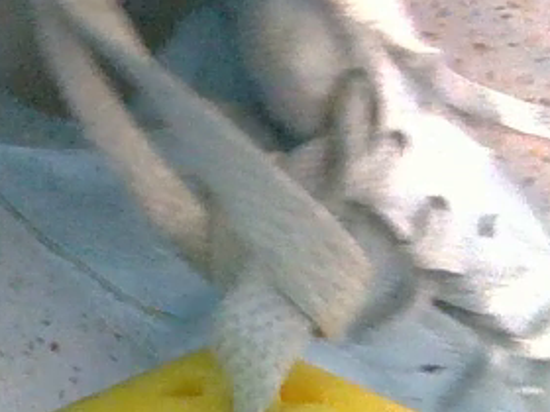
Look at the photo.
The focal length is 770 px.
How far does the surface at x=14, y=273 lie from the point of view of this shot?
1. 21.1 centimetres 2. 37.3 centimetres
1
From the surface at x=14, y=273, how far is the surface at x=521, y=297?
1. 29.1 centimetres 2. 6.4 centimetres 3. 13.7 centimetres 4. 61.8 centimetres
3
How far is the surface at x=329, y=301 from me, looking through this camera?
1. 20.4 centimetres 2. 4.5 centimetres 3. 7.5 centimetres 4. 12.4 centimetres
3
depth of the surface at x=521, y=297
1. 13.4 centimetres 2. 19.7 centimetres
1
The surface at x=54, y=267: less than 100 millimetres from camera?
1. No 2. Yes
1
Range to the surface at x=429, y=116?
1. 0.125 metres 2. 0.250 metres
1
